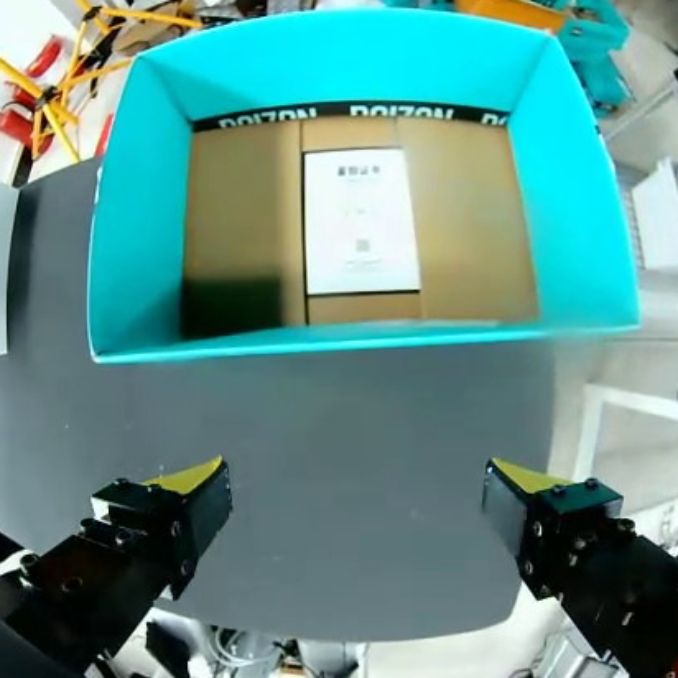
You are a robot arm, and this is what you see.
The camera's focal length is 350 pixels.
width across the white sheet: 4.5in
